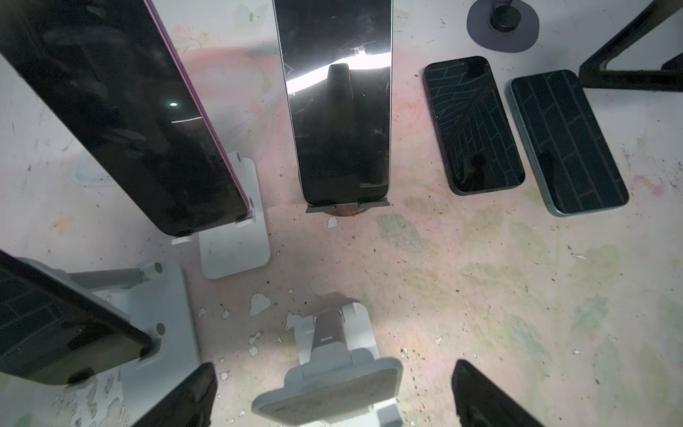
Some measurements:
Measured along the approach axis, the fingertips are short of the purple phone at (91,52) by 7.1 centimetres.
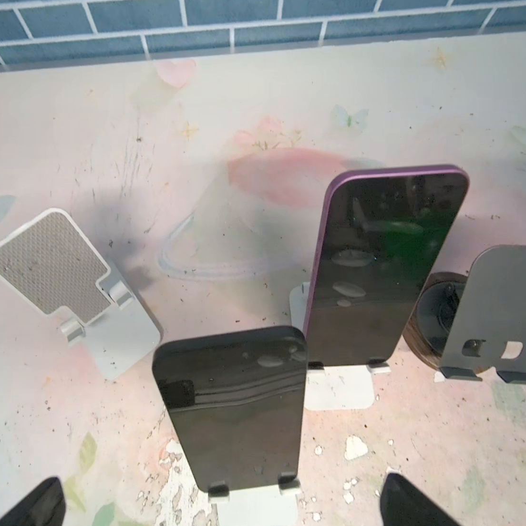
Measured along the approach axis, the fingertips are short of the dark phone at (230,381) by 5.6 centimetres.
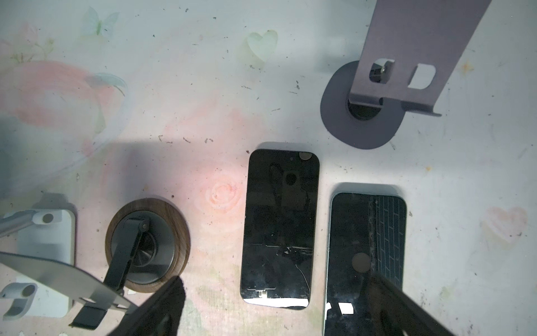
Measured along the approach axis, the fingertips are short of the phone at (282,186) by 10.6 centimetres.
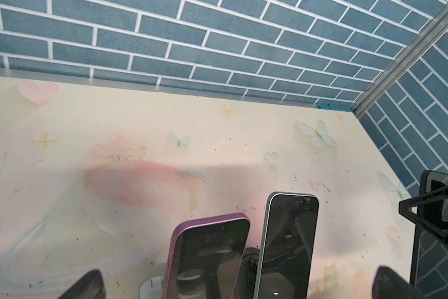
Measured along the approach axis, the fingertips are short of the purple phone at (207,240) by 9.3 centimetres.
